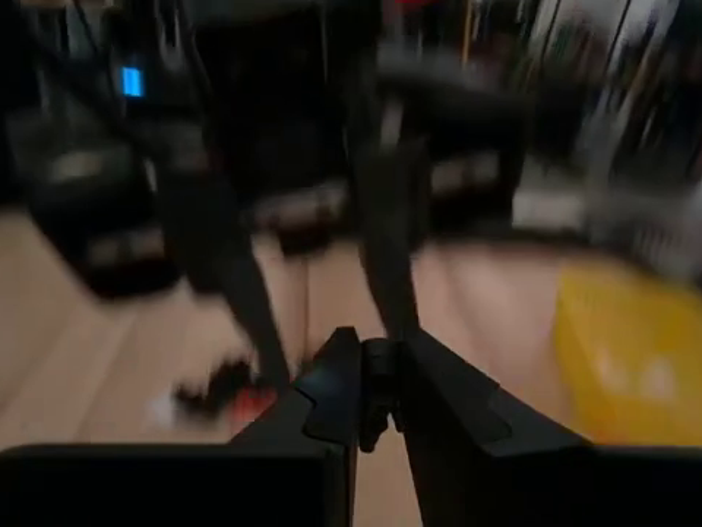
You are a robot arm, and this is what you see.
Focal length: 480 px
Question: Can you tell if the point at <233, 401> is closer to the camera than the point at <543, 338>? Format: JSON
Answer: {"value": true}

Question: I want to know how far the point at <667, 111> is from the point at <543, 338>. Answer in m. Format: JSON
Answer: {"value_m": 4.230}

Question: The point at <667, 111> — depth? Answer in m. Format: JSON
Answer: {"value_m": 3.767}

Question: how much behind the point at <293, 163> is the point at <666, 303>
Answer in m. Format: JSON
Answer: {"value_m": 0.229}

